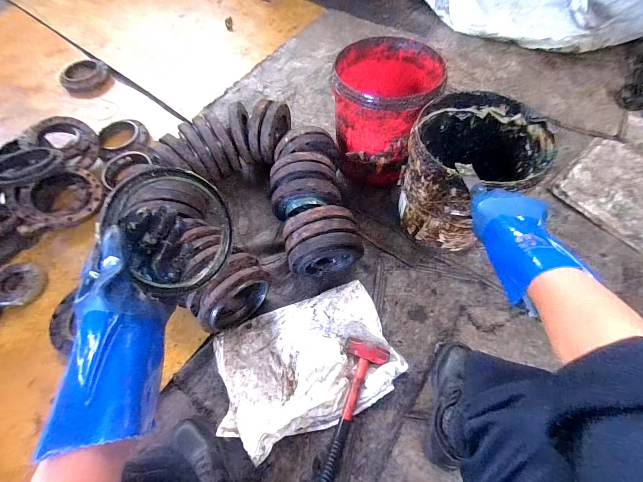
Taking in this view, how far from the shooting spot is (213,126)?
2.937ft

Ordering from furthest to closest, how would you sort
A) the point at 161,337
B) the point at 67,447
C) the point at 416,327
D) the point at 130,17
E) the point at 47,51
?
the point at 130,17, the point at 47,51, the point at 416,327, the point at 161,337, the point at 67,447

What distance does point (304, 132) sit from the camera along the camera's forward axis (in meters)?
0.89

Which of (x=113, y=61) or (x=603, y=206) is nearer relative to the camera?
(x=603, y=206)

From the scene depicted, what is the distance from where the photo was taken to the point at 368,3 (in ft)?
5.10

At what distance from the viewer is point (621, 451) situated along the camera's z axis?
19.9 cm

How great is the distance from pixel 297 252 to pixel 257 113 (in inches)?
19.05

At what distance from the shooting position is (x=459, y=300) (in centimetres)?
81.6

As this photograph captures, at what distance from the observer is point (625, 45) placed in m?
1.43

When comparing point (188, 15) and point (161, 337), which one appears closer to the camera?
point (161, 337)

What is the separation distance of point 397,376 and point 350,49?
2.912ft

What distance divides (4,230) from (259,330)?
83.6 centimetres

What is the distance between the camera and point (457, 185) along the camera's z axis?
625 mm

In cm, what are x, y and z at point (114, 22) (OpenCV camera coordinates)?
(-101.3, -106.9, 145.3)

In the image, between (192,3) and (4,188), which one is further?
(192,3)

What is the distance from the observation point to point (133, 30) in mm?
1428

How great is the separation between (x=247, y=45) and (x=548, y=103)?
131.3 cm

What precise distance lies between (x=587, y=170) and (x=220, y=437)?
1.36 metres

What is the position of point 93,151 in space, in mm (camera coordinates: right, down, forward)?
(-800, -314, 1043)

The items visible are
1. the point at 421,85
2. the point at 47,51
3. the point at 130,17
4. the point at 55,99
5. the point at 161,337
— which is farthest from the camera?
the point at 130,17

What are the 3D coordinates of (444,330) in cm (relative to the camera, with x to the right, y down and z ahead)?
(32.3, 23.6, 78.3)

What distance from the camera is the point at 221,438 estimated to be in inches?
26.47

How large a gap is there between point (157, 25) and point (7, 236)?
119.5 centimetres
